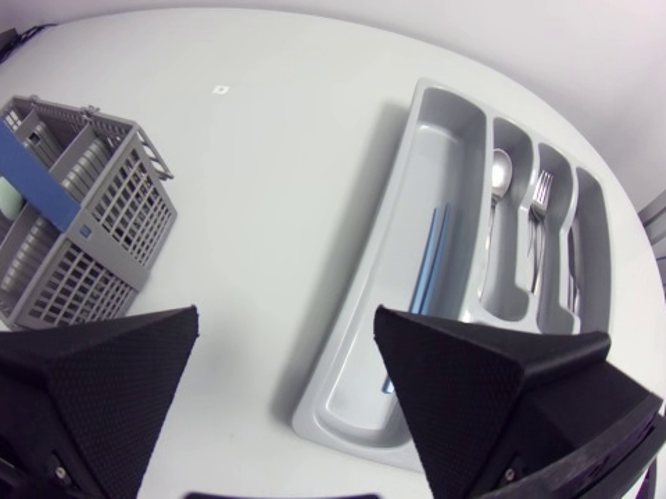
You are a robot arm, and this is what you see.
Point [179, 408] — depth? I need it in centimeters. 19.9 cm or so.
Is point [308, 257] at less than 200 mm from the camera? no
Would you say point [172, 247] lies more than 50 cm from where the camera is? no
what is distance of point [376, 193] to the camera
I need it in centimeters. About 30.0 cm from the camera.
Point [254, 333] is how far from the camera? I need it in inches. Roughly 9.2 in from the viewpoint.
